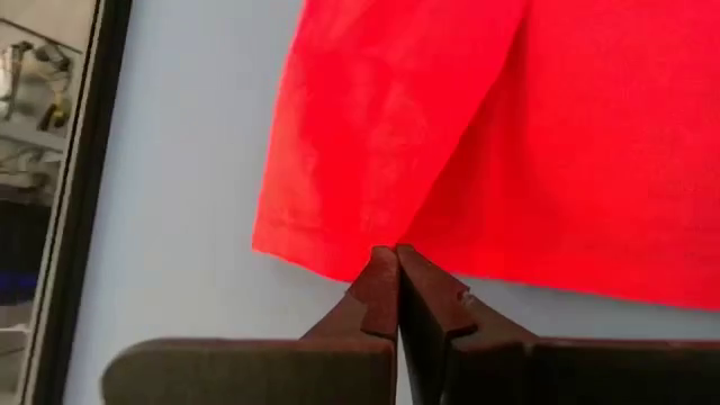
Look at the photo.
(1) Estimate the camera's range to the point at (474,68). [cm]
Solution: It's 16.5 cm away.
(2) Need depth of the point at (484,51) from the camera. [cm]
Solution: I'd say 16.4 cm.
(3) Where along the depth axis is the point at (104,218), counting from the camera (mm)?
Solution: Looks like 273 mm.
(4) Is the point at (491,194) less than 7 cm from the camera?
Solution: no
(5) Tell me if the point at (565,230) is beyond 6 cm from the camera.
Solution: yes
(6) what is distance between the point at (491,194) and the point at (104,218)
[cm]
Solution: ~27.7 cm
